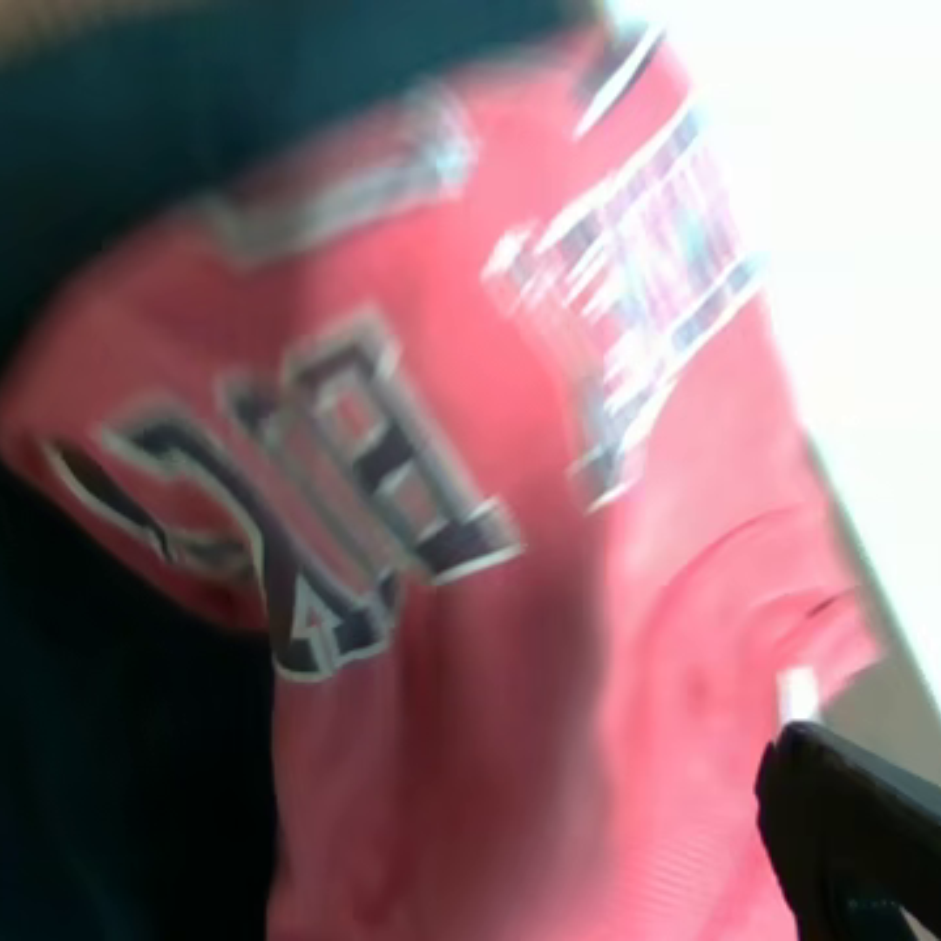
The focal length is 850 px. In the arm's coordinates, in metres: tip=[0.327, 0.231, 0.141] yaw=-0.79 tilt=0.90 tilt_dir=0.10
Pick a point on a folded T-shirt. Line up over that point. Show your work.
Folded T-shirt: at (511, 524)
Spot straight below the gripper: (317, 765)
Offset right in the image ≈ 0.039 m
Offset up in the image ≈ 0.033 m
Image right, in the arm's axes = (cos(yaw), sin(yaw)) = (cos(-0.79), sin(-0.79)) = (0.704, -0.710)
Image up, in the arm's axes = (-sin(yaw), cos(yaw)) = (0.710, 0.704)
Move = offset right * image right + offset up * image up = 0.039 * (0.704, -0.710) + 0.033 * (0.710, 0.704) = (0.051, -0.004) m
New position = tip + move = (0.327, 0.231) + (0.051, -0.004) = (0.378, 0.227) m
Distance to move = sqrt(0.051^2 + (-0.004)^2) = 0.051 m
Lined up already (within 0.02 m)? 0.051 >= 0.02, so no
